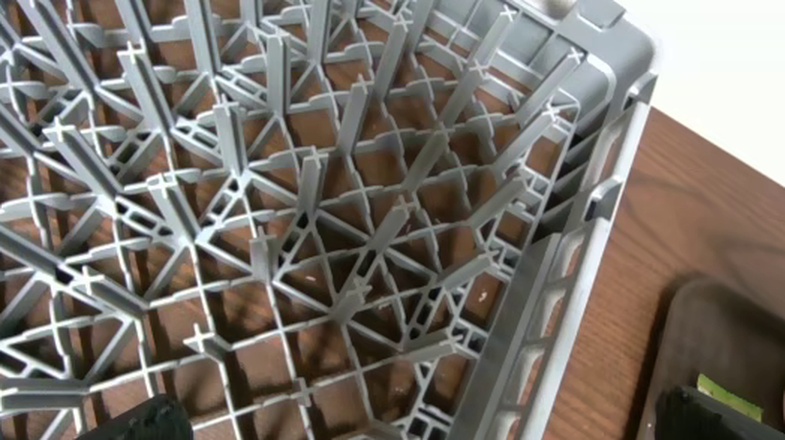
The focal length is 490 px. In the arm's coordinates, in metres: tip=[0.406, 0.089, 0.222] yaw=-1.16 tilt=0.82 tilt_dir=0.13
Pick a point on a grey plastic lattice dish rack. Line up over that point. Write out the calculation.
Grey plastic lattice dish rack: at (280, 177)
Where the gripper would land: (309, 408)
Offset right in the picture ≈ -0.031 m
Offset up in the picture ≈ 0.150 m
Picture right, in the arm's axes = (cos(yaw), sin(yaw)) = (cos(-1.16), sin(-1.16)) = (0.399, -0.917)
Picture up, in the arm's axes = (-sin(yaw), cos(yaw)) = (0.917, 0.399)
Move = offset right × picture right + offset up × picture up = -0.031 × (0.399, -0.917) + 0.150 × (0.917, 0.399) = (0.125, 0.088) m
Target = tip + move = (0.406, 0.089) + (0.125, 0.088) = (0.531, 0.177) m
Distance to move = √(0.125² + 0.088²) = 0.153 m
Lined up before moving (within 0.02 m)? 0.153 ≥ 0.02, so no
